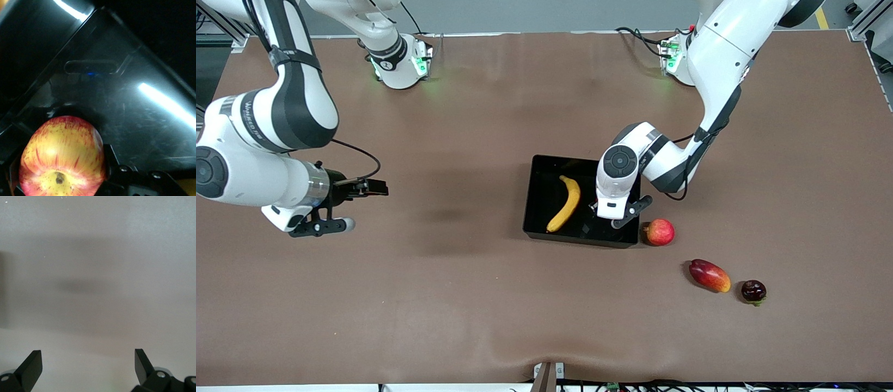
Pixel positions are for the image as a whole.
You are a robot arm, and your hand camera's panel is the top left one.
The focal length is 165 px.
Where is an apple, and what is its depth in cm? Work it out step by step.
Position in the image: (61, 149)
Endpoints: (21, 156), (104, 156)
Size in pixels = 104 − 21 = 83 px
True size ≈ 6.3 cm
Depth = focal length × true size ÷ size in pixels = 165 × 6.3 ÷ 83 = 12.5 cm
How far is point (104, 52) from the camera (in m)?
0.16
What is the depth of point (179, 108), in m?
0.16
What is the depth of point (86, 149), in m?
0.12
